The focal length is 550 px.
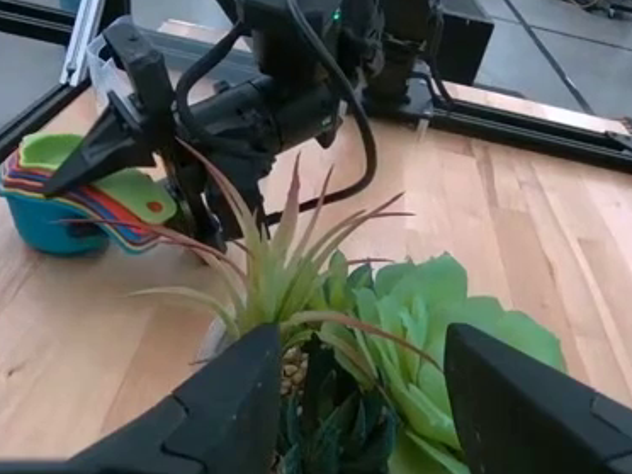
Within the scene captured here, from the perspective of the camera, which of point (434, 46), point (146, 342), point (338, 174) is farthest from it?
point (434, 46)

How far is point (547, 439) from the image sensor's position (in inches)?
2.68

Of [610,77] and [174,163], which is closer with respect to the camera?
[174,163]

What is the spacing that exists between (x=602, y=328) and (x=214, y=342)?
38.1cm

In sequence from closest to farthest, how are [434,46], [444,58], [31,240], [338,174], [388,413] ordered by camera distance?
[388,413], [31,240], [338,174], [434,46], [444,58]

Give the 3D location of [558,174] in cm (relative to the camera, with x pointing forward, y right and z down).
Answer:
(69.6, 30.3, -7.8)

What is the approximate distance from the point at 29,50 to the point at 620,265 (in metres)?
2.83

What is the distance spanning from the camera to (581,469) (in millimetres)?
61

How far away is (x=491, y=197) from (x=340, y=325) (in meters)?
0.48

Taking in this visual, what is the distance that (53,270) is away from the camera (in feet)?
1.32

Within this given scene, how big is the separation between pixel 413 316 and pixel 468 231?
1.241 ft

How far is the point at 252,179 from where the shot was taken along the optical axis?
36.0 centimetres

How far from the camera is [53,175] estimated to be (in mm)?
354

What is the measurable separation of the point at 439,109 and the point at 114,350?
0.54m

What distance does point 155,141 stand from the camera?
35.7cm

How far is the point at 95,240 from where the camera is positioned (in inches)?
16.42

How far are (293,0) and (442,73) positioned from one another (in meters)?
2.37

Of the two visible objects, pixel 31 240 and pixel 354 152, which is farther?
pixel 354 152

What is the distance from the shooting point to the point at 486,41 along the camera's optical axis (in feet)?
8.11

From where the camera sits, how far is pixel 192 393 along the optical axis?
2.92 inches

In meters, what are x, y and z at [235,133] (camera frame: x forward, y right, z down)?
(0.360, -0.052, -0.066)

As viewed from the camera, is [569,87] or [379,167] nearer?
[379,167]

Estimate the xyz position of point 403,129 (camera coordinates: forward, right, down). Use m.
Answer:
(0.713, 0.111, -0.136)
